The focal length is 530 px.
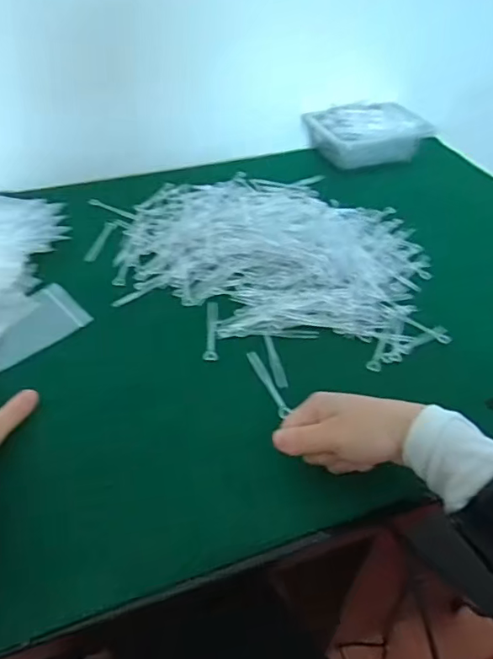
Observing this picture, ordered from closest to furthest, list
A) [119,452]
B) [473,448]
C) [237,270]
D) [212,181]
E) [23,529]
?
[473,448] → [23,529] → [119,452] → [237,270] → [212,181]

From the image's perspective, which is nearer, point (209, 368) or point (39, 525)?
point (39, 525)

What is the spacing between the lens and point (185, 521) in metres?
0.502

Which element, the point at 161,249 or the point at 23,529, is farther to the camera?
the point at 161,249

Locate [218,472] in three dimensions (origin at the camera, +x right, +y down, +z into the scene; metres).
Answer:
(-0.028, 0.140, 0.515)

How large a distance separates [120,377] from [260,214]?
281 mm

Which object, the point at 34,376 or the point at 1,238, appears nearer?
the point at 34,376

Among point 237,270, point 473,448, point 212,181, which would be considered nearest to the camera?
point 473,448

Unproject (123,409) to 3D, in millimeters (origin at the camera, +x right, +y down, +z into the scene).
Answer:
(-123, 79, 524)

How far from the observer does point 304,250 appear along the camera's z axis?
0.626m

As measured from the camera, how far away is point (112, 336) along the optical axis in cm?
54.8

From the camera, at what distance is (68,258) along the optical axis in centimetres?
62.8

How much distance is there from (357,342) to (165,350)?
200mm

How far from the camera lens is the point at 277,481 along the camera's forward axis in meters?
0.501

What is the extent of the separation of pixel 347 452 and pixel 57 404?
282 millimetres

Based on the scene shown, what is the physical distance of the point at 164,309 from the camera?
575 mm

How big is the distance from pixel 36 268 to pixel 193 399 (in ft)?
0.810

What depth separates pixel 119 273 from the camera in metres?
0.616

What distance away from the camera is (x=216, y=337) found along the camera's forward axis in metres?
0.545

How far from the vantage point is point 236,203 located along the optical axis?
69.5 cm

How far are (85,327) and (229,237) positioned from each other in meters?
0.207

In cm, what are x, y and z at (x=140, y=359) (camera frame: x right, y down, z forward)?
(-10.9, 3.1, 54.1)

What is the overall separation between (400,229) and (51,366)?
45.9 centimetres
